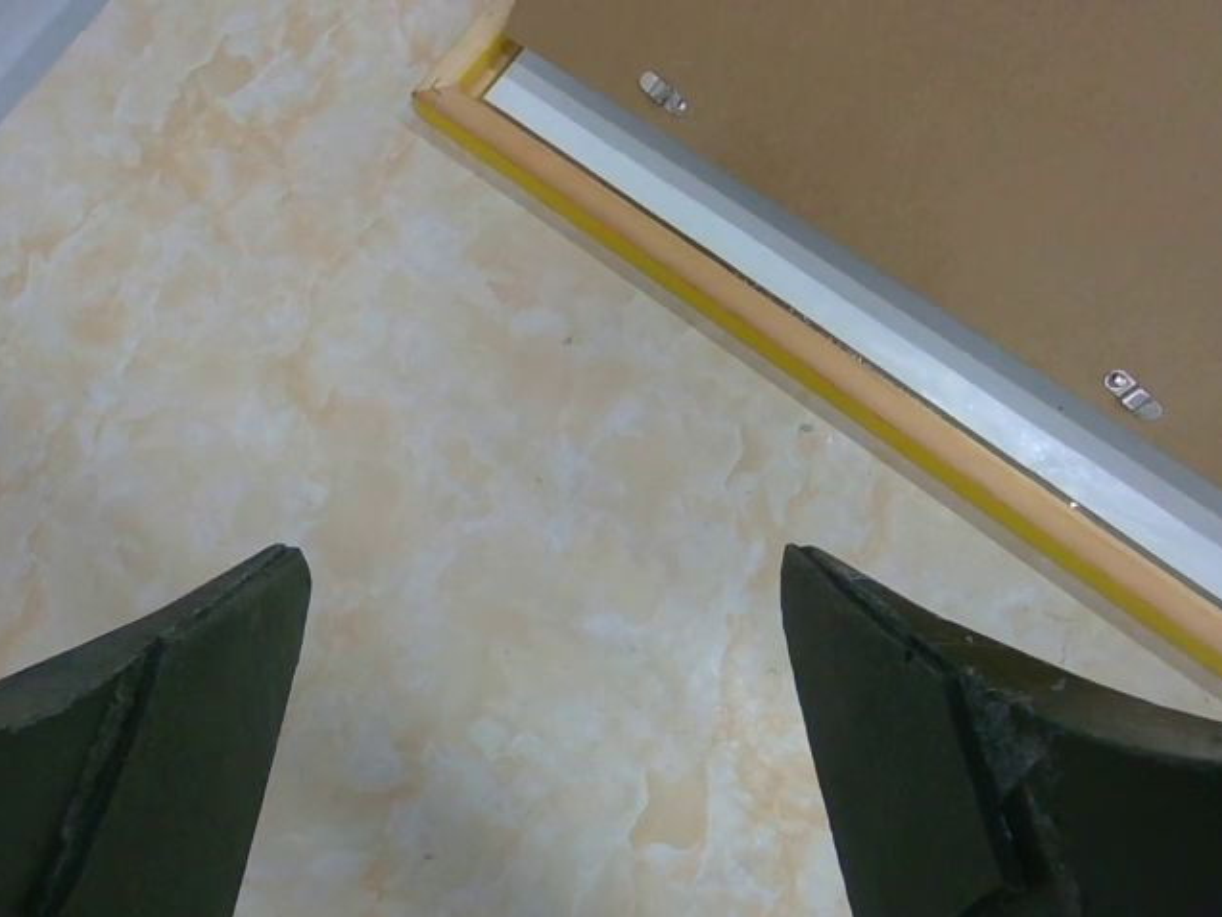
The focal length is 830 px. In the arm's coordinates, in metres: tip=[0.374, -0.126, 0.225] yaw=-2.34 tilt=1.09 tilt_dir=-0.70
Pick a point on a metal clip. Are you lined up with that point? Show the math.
Metal clip: pixel (1134, 398)
Going straight down, the gripper lands at: (610, 611)
Offset right in the image ≈ 0.201 m
Offset up in the image ≈ 0.077 m
Image right, in the arm's axes = (cos(yaw), sin(yaw)) = (cos(-2.34), sin(-2.34)) = (-0.696, -0.718)
Image up, in the arm's axes = (-sin(yaw), cos(yaw)) = (0.718, -0.696)
Move = offset right × image right + offset up × image up = 0.201 × (-0.696, -0.718) + 0.077 × (0.718, -0.696) = (-0.085, -0.198) m
Target = tip + move = (0.374, -0.126) + (-0.085, -0.198) = (0.289, -0.324) m
Length of the move = √((-0.085)² + (-0.198)²) = 0.215 m
Lined up (within 0.02 m)? 0.215 ≥ 0.02, so no
